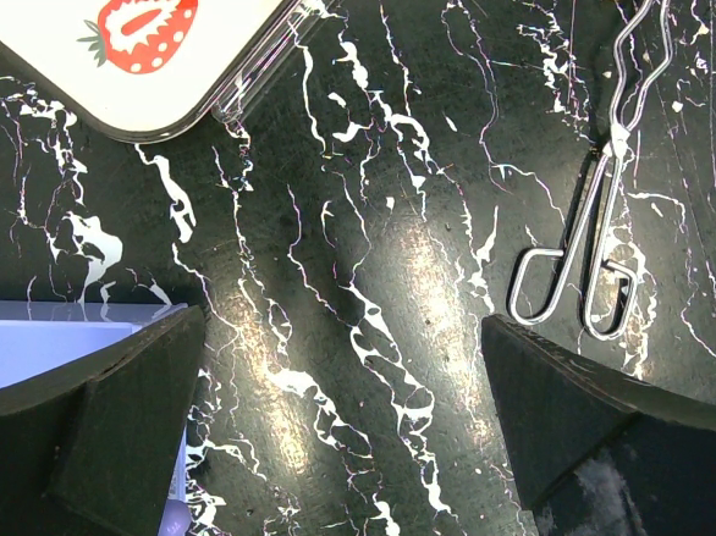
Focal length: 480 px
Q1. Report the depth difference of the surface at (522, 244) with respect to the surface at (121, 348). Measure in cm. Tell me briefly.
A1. Just about 18.7 cm.

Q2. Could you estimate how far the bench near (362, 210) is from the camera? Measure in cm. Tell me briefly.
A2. Close to 28.3 cm.

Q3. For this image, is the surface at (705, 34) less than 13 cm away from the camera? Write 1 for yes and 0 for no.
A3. 0

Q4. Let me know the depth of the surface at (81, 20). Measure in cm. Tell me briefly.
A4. That's 25.9 cm.

